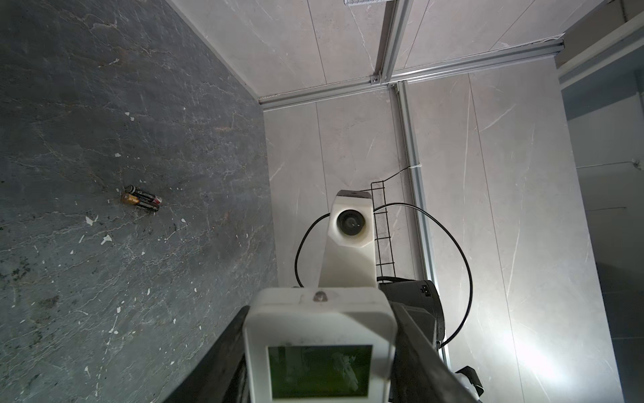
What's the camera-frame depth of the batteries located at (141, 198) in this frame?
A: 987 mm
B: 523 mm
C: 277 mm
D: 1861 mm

C

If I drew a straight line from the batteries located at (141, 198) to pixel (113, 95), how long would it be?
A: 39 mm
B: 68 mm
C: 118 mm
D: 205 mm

C

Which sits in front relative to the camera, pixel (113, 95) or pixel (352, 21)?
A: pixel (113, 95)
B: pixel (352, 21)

A

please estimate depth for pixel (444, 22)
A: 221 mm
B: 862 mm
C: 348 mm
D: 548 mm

D

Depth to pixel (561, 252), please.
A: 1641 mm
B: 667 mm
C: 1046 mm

B

